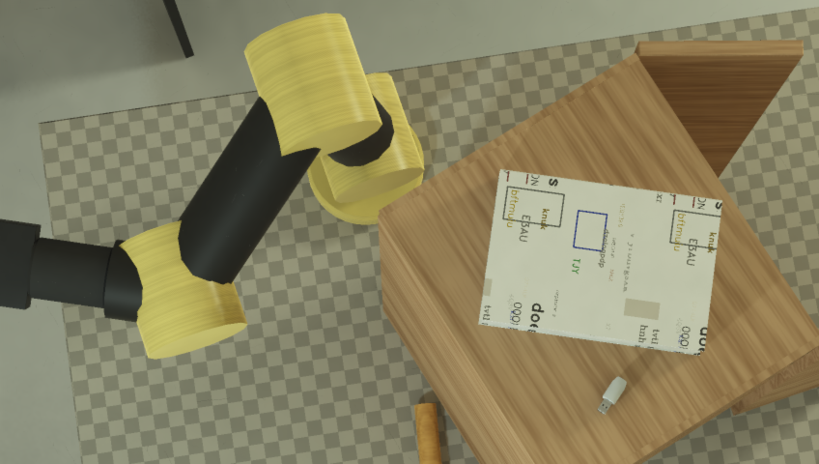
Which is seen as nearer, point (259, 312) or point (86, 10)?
point (259, 312)

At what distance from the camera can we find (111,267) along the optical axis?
2198mm

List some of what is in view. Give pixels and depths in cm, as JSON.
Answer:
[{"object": "plug", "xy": [612, 394], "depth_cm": 196.7}]

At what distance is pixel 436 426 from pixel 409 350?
0.094 meters

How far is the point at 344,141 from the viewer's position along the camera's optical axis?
2.187m

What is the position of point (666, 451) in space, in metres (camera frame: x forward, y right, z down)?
(2.568, 0.297, 0.253)

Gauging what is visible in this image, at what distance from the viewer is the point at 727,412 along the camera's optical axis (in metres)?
2.576

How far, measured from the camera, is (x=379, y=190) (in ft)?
8.153

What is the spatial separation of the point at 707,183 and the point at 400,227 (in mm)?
281

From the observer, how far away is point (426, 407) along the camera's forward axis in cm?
255.0

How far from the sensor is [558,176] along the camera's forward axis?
2.015 meters

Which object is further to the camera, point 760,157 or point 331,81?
point 760,157

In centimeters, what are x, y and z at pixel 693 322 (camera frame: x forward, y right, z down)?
(196.0, 25.0, 7.9)

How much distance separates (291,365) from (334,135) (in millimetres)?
505

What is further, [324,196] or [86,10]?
[86,10]

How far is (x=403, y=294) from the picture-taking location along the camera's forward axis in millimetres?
2224

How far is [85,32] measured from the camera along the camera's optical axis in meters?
3.461

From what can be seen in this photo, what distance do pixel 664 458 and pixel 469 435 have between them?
0.254 meters
